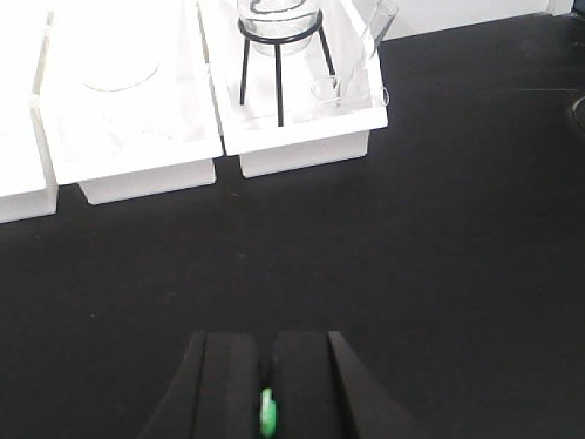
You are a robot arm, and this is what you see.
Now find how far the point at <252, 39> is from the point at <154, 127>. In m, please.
0.150 meters
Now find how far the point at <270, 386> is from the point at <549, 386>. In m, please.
0.383 meters
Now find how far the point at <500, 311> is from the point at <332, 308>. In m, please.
0.130 meters
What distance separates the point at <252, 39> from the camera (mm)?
The point at <252, 39> sits about 532 millimeters away.
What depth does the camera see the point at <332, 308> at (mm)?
About 474 millimeters.
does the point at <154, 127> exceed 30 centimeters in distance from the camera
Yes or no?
Yes.
